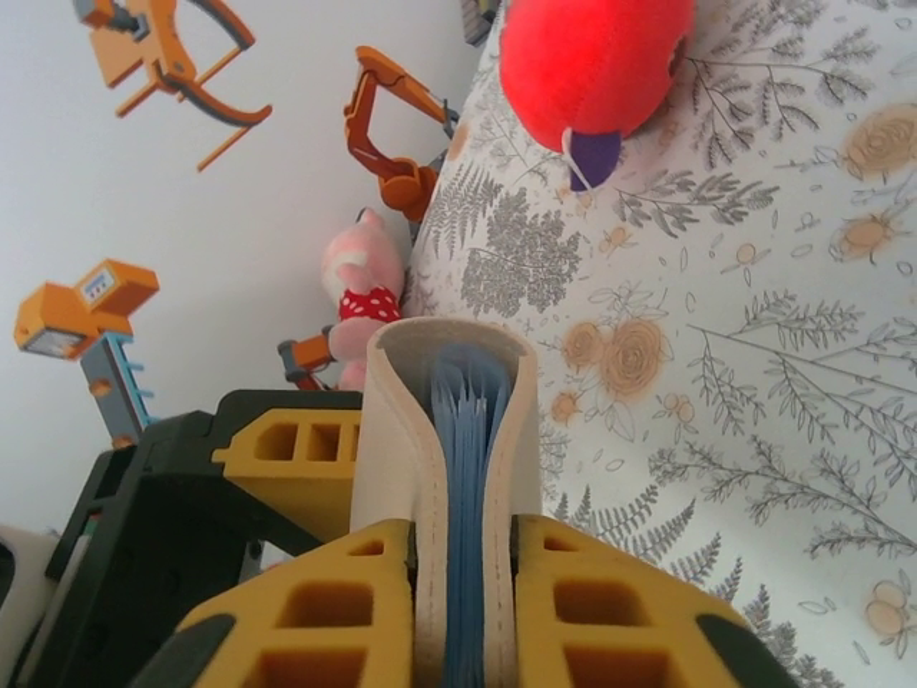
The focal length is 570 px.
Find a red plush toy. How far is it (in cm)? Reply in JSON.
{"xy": [588, 65], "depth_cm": 26.8}
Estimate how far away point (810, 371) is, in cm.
22.0
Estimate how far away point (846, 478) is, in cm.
19.9
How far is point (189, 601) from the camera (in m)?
0.142
